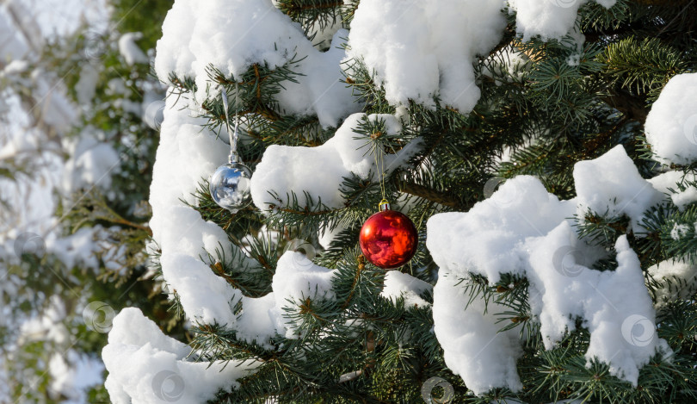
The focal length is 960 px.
- What would a ruler say the ornament hanging string near column 227, row 125 is, lengthwise?
- roughly 87 mm
- Depth estimate for the ornament hanging string near column 227, row 125, please.
- roughly 1036 mm
- Give your best guess for how wide the red christmas ball near column 388, row 239 is.
- roughly 59 mm
- will need to grip the silver christmas ball near column 231, row 186, how wide is it
- roughly 43 mm
